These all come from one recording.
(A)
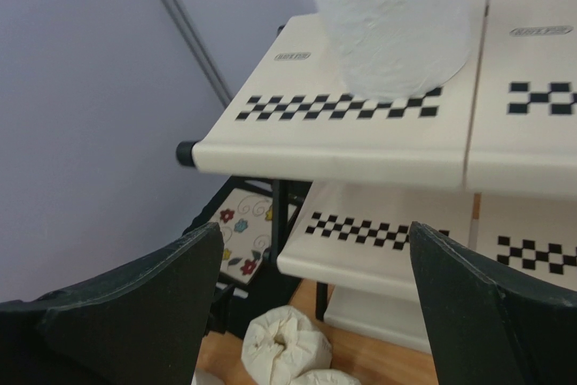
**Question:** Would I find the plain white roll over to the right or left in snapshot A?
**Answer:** right

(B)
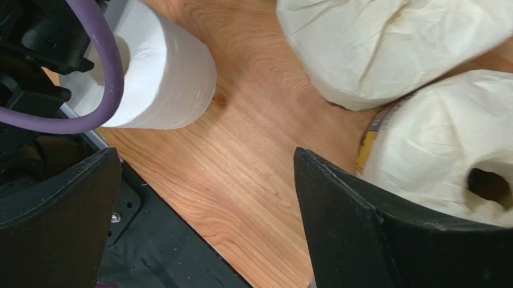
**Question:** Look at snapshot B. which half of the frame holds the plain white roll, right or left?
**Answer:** left

